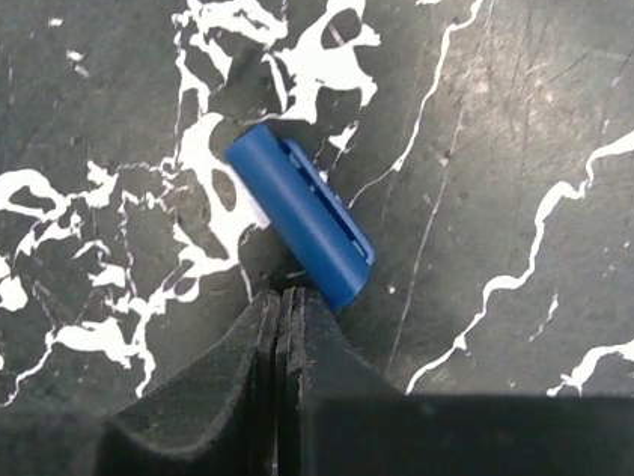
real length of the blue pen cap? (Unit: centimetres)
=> 4.0
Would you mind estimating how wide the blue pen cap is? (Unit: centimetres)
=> 1.4
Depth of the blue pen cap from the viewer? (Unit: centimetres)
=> 13.6
